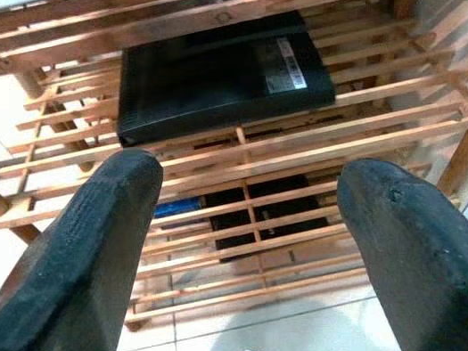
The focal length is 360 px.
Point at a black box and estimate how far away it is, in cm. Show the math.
Pixel: (253, 70)
Edges: (119, 98), (318, 56)
Size in pixels = sqrt((318 - 119)^2 + (98 - 56)^2) = 203 px
Real size ≈ 25.4 cm
Depth = focal length * real size / size in pixels = 360 * 25.4 / 203 = 45.0 cm
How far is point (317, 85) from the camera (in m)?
0.410
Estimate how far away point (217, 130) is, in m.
0.422
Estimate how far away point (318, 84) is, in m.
0.411
